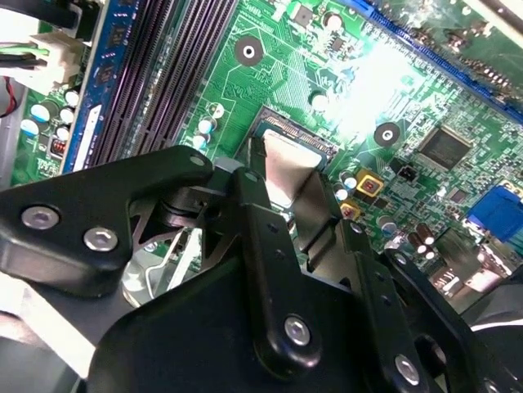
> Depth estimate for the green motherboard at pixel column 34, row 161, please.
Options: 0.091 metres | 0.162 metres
0.162 metres
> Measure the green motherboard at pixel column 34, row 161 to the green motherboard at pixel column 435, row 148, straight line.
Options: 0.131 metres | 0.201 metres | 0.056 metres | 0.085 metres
0.201 metres
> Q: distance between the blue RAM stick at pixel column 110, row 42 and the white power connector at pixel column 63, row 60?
0.023 metres
